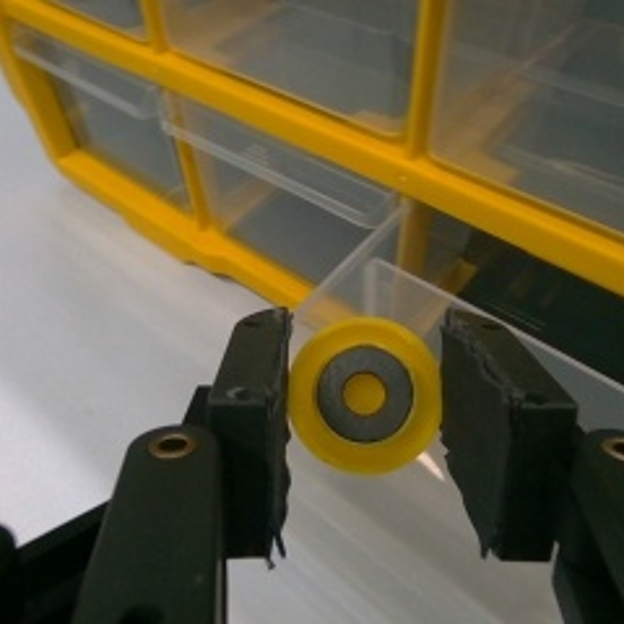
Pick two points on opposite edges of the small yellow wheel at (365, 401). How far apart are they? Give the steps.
True span ≈ 2.3 cm
Endpoints: (365, 318), (365, 471)
Span in pixels = 471 - 318 = 153 px
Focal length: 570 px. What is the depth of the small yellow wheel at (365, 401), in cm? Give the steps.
Distance = focal length · true span / span in pixels = 570 · 2.3 / 153 = 8.6 cm
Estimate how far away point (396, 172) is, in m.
0.18
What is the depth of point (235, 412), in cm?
7.1
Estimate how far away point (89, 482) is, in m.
0.24
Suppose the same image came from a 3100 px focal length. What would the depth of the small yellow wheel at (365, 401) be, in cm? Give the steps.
Distance = focal length · true span / span in pixels = 3100 · 2.3 / 153 = 46.6 cm
